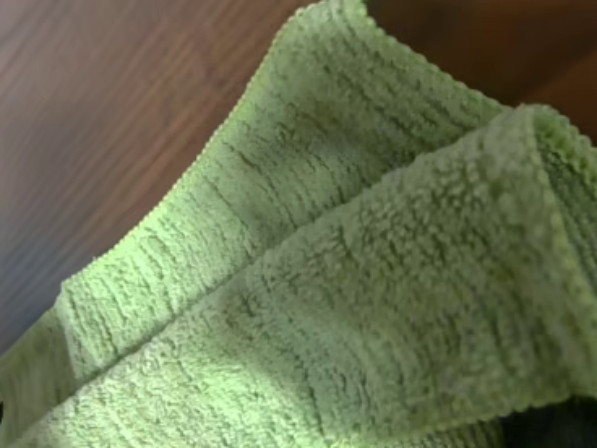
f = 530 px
Operator: To aim at the lime-green cloth seen at column 396, row 275, must I shift up or down in what my camera sees?
A) up B) down
Robot: A
Operator: Is the lime-green cloth seen at column 396, row 275 on the gripper's right or left side?
A) left B) right
Robot: B
Operator: What forward advance puts the fingertips level with the lime-green cloth seen at column 396, row 275?
Robot: 0.012 m.
